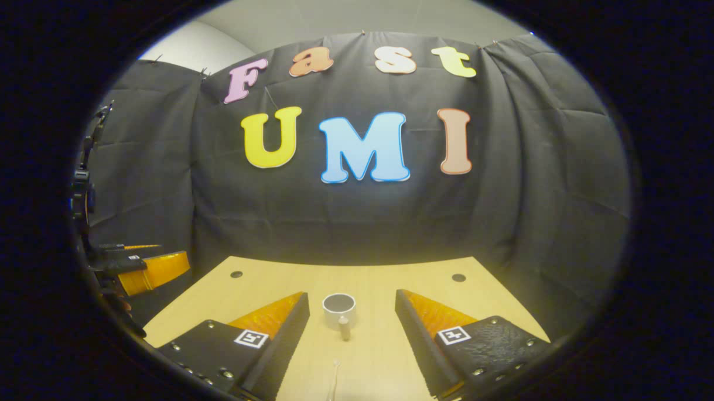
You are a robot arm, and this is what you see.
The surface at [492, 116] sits 68.2 cm from the camera.
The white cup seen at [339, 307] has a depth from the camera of 42.0 cm.
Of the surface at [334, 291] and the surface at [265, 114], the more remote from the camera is the surface at [265, 114].
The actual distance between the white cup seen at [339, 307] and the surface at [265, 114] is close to 97.6 cm.
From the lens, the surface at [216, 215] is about 81.3 cm away.
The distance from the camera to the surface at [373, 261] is 80.3 cm.
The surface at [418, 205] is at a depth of 75.7 cm.
